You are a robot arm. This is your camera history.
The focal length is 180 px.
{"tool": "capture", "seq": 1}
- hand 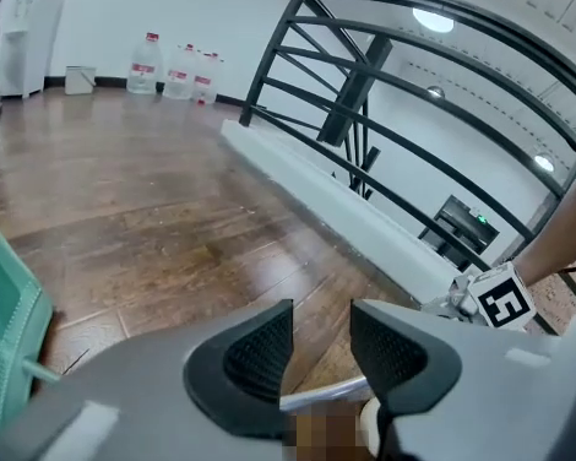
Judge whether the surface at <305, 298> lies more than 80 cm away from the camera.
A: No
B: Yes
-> A
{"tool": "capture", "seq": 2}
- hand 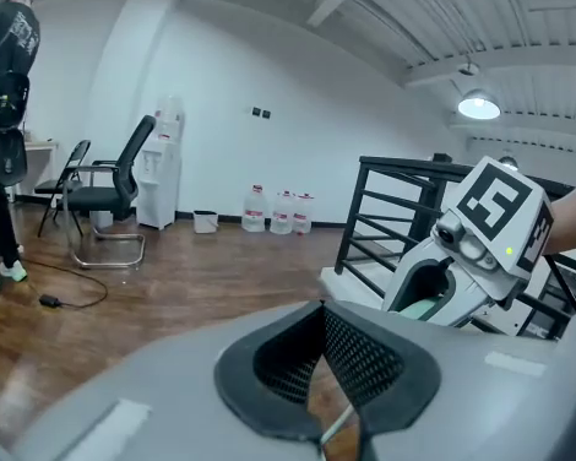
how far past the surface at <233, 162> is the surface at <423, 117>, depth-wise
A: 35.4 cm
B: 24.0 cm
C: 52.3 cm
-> C
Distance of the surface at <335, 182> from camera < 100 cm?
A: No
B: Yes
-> A
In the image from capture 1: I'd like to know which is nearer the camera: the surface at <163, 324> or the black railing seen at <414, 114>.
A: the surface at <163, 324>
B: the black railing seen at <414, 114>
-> A
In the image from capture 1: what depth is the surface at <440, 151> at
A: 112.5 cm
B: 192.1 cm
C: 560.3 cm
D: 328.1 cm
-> D
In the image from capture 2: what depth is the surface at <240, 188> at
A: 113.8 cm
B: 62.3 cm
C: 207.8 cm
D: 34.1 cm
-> C
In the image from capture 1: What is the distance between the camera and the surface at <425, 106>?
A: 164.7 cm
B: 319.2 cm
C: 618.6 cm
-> B
